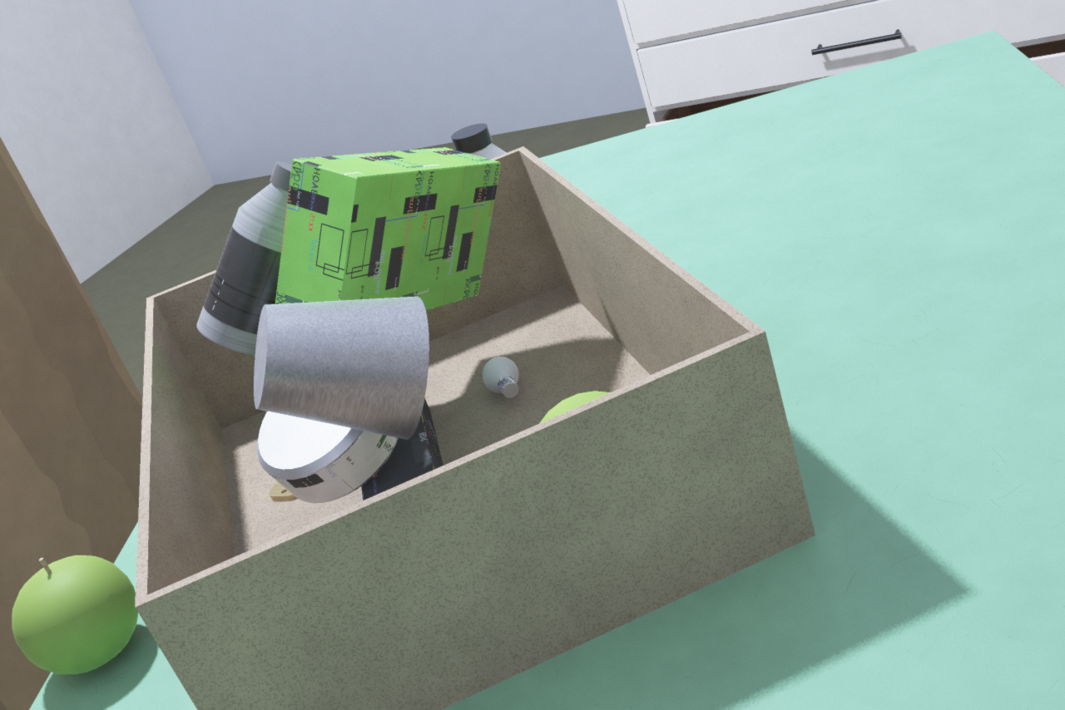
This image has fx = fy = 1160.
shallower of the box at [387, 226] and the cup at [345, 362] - The cup
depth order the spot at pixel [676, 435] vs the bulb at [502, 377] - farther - The bulb at [502, 377]
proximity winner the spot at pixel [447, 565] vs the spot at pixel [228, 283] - The spot at pixel [447, 565]
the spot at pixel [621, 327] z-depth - 0.79m
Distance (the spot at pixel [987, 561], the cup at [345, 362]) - 0.32m
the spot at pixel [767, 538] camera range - 0.57m
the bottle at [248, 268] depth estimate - 0.76m
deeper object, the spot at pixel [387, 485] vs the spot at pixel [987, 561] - The spot at pixel [387, 485]
